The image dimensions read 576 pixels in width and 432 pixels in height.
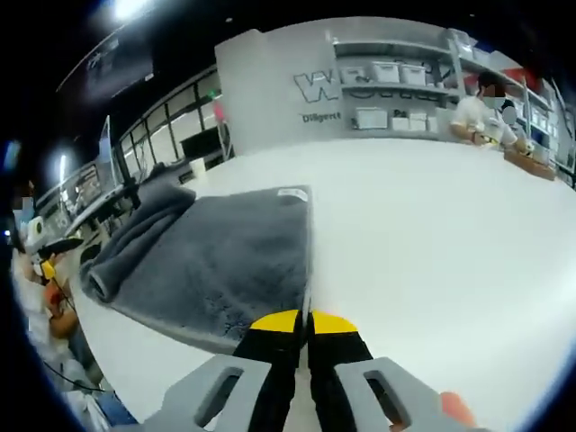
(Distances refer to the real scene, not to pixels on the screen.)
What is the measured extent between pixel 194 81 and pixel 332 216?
423.0 centimetres

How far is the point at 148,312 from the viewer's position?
0.435 ft

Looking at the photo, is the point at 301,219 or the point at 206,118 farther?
the point at 206,118

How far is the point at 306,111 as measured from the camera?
232.8 centimetres

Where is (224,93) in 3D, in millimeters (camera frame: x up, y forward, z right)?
(1953, 2196, -1077)

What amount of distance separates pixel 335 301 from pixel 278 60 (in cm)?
299.7

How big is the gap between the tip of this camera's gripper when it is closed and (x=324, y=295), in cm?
3.1

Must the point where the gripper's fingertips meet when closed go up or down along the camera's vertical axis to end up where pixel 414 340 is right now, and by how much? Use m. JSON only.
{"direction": "down", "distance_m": 0.028}

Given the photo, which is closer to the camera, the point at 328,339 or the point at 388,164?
the point at 328,339

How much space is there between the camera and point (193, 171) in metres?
0.746

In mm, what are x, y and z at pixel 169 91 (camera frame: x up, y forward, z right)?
(2917, 2695, -2790)

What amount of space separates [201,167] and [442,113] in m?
1.736

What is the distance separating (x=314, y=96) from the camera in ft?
7.216

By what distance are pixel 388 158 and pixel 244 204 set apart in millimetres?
447

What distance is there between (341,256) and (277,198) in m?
0.178

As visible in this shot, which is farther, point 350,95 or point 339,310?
point 350,95

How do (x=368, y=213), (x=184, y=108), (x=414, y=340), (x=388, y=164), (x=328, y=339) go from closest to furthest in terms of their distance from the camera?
1. (x=328, y=339)
2. (x=414, y=340)
3. (x=368, y=213)
4. (x=388, y=164)
5. (x=184, y=108)

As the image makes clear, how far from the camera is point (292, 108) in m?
2.333

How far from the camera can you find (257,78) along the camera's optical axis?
210.2cm

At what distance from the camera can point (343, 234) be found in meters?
0.229

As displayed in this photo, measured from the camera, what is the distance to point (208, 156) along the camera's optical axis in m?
2.377

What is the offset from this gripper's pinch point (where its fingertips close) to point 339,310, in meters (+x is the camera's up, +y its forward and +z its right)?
(-0.014, 0.012, 0.023)

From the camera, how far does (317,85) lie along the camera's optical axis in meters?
2.105

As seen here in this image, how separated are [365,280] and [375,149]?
2.109 ft

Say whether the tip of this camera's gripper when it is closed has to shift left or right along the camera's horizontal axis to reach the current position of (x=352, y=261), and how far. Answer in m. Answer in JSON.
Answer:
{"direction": "right", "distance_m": 0.045}

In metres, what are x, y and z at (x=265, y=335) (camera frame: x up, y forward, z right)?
(-0.053, 0.079, -0.015)

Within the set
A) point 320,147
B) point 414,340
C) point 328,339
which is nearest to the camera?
point 328,339
